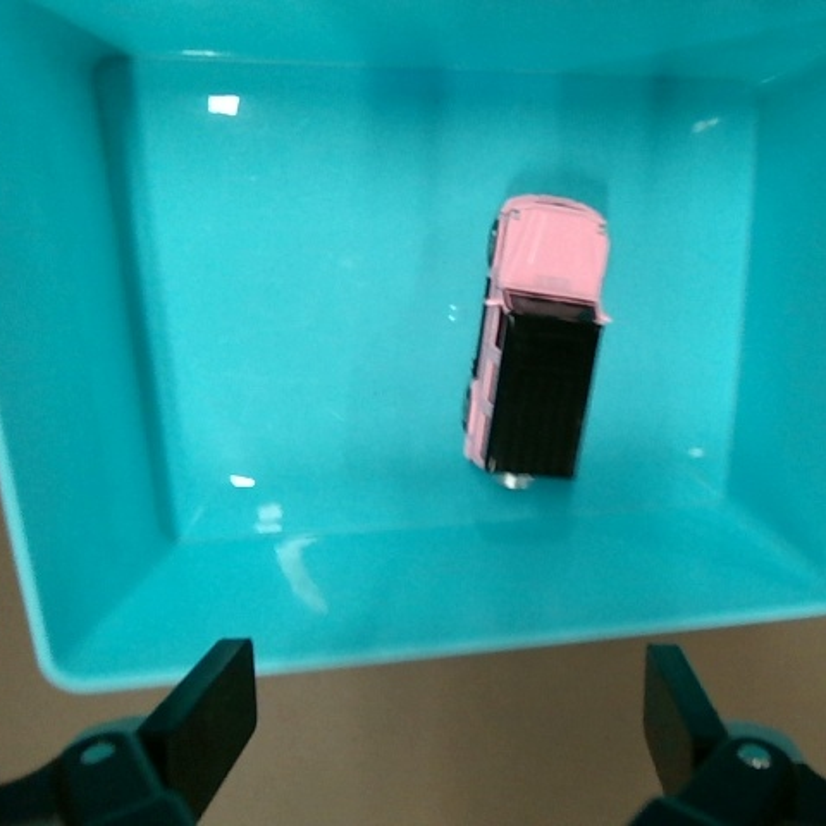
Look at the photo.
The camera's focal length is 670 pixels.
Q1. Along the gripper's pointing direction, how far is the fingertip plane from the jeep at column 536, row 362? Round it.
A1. The jeep at column 536, row 362: 4 inches.

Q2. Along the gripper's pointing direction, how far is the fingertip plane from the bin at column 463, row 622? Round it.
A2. The bin at column 463, row 622: 4 inches.

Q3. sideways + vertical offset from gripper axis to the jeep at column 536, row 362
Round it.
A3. It's 1 inch to the right and 3 inches up.

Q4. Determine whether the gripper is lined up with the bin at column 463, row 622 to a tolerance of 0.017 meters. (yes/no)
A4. no

